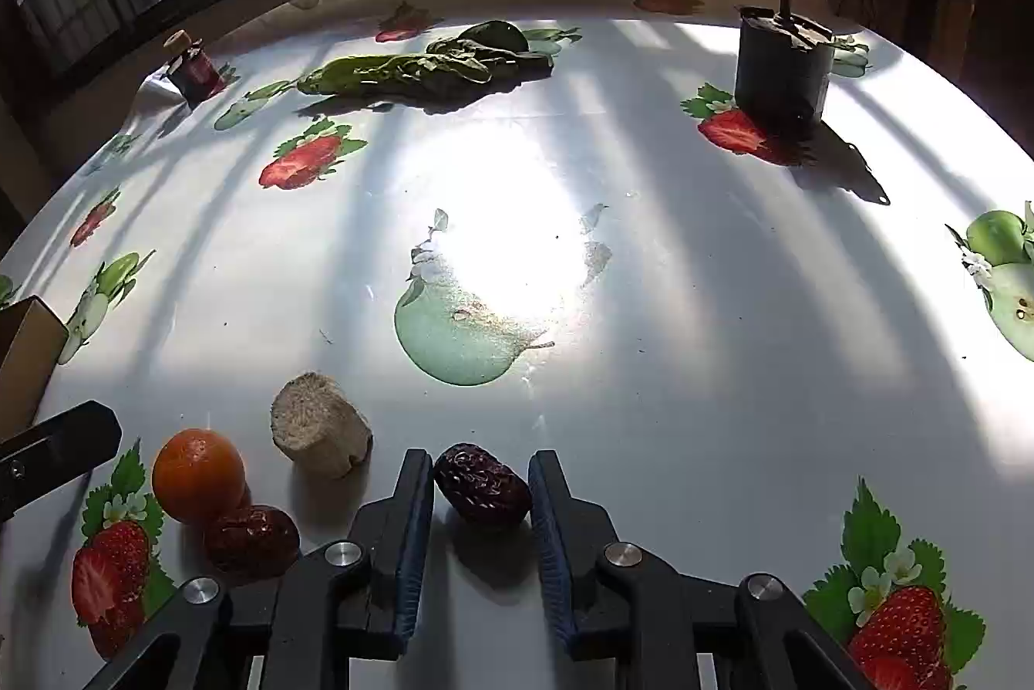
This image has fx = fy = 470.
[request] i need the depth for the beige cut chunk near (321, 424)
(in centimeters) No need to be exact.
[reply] Its depth is about 12 centimeters.
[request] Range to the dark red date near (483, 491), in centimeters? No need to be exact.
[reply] 11 centimeters.
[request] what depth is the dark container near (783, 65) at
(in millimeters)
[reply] It's roughly 172 millimeters from the lens.
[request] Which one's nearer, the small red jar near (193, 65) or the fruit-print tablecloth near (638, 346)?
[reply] The fruit-print tablecloth, by the look of it.
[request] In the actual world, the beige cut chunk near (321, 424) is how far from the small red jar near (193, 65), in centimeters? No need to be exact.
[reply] My estimate is 55 centimeters.
